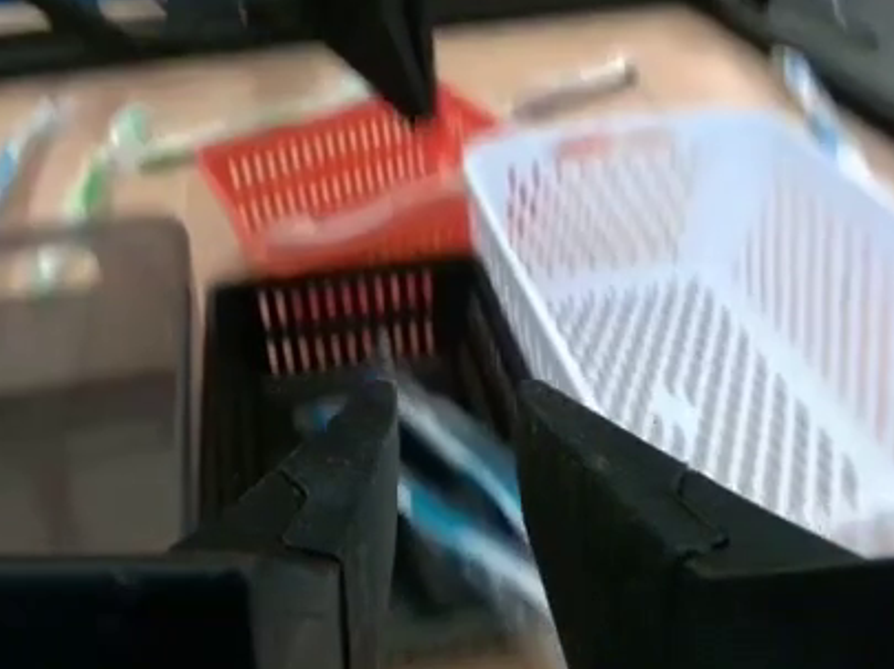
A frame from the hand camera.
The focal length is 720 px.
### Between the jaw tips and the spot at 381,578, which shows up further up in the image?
the jaw tips

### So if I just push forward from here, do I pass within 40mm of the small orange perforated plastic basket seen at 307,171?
nope

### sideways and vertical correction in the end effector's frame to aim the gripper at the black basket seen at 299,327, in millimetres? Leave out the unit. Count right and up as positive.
(-47, -68)

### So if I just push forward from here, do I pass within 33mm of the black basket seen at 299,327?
nope

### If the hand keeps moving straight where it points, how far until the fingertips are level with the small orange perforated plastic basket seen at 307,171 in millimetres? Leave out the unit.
289

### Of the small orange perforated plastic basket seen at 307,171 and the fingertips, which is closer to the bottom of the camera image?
the fingertips

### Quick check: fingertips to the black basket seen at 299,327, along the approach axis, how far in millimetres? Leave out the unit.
183

